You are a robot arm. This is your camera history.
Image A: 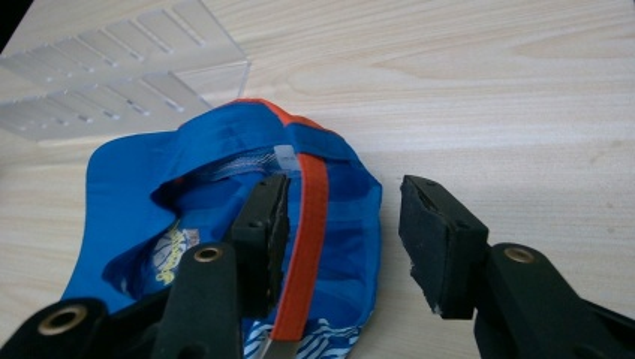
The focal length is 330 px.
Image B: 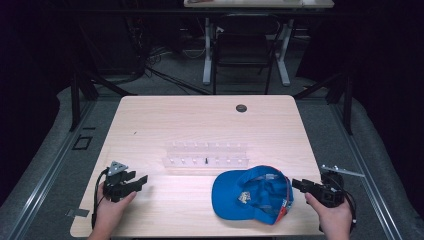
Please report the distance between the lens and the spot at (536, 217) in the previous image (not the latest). 0.158 m, roughly.
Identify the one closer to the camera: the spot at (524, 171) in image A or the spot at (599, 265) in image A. It's the spot at (599, 265) in image A.
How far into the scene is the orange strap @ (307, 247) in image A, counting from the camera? Maybe 0.134 m.
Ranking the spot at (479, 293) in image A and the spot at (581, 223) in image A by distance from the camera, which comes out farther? The spot at (581, 223) in image A is further.
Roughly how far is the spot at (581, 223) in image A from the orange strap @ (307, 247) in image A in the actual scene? Looks like 0.129 m.
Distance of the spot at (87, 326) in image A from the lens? 0.053 m or so.
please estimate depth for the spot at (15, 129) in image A 0.357 m or so.
